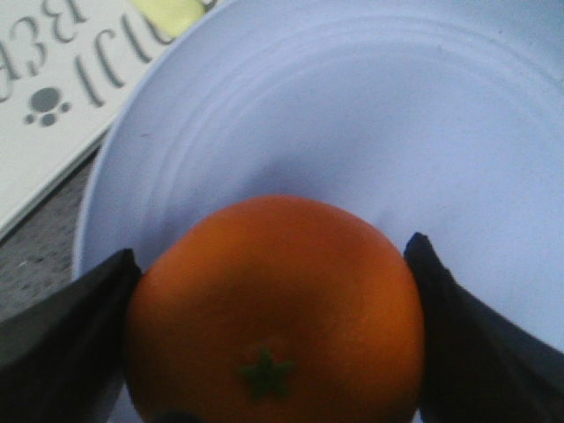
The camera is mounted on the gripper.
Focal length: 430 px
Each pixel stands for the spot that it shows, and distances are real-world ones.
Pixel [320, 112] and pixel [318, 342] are 12.3 cm apart.
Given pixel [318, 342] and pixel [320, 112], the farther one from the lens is pixel [320, 112].
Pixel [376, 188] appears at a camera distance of 17.6 cm.
